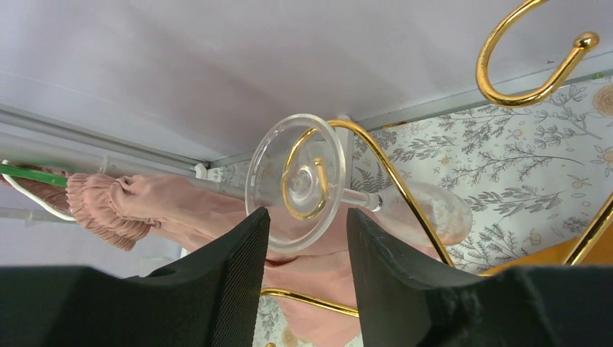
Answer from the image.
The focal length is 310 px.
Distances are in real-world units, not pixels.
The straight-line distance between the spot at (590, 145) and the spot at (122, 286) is 18.2 inches.
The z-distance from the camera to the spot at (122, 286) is 1.6 inches.
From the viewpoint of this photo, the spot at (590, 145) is 13.7 inches away.
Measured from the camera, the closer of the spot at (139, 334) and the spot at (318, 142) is the spot at (139, 334).
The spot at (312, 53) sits 15.9 inches from the camera.
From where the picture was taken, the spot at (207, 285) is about 2.6 inches away.
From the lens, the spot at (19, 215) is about 23.2 inches away.
